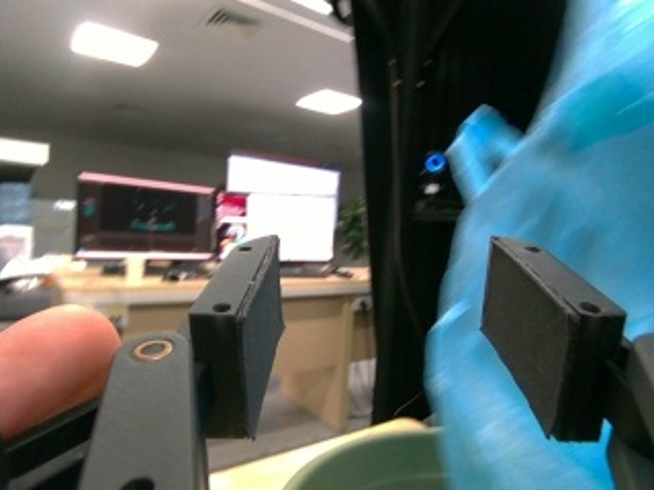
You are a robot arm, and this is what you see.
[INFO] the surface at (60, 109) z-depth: 461 centimetres
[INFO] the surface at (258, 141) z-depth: 543 centimetres
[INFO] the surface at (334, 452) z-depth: 28 centimetres
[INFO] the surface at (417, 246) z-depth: 169 centimetres
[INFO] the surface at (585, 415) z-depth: 7 centimetres
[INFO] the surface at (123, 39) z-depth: 355 centimetres
